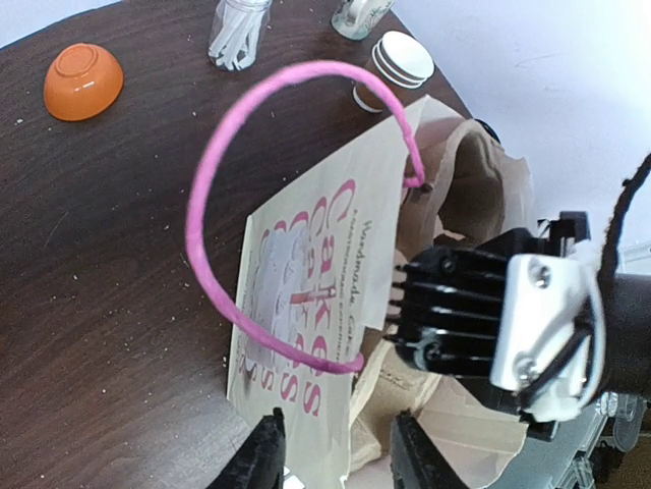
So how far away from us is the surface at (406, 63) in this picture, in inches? Around 16 in.
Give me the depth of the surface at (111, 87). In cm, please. Roughly 34 cm.
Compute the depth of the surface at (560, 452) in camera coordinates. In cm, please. About 54 cm.
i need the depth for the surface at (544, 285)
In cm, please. 8 cm, roughly.
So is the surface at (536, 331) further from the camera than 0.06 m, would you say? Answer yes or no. Yes
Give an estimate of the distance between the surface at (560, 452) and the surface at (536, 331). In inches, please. Close to 29 in.
